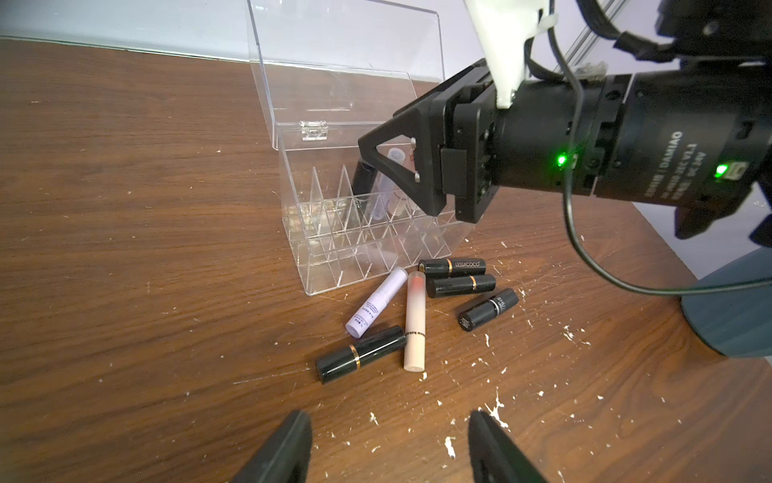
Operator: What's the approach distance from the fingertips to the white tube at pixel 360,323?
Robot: 130 millimeters
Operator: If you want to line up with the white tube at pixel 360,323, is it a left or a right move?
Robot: left
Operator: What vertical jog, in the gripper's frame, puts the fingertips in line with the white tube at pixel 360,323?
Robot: down: 66 millimeters
